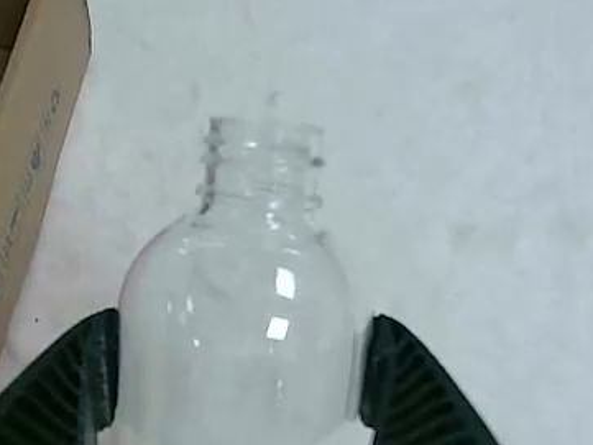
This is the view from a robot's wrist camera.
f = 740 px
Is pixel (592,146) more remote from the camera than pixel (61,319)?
yes
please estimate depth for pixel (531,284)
Pixel (531,284) is at a depth of 25.6cm.
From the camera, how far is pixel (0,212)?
The camera sees pixel (0,212) at a depth of 20.9cm.
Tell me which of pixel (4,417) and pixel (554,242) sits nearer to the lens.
Of pixel (4,417) and pixel (554,242), the camera is closer to pixel (4,417).
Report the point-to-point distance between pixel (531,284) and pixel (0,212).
A string stretched from pixel (531,284) to pixel (0,212) would measure 17.2cm.
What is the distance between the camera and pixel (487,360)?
The photo places pixel (487,360) at a depth of 24.0cm.
